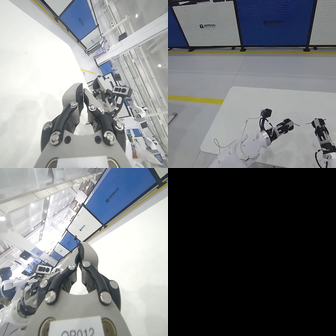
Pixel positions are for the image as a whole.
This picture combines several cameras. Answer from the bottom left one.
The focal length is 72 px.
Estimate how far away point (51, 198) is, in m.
4.20
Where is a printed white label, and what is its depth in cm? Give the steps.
Position in the image: (74, 325)
Edge pixels: (49, 325), (102, 325)
Size in pixels = 102 − 49 = 53 px
Actual size ≈ 3.3 cm
Depth = focal length × actual size / size in pixels = 72 × 3.3 / 53 = 4.5 cm
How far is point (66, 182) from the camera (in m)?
4.34
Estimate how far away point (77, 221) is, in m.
2.29
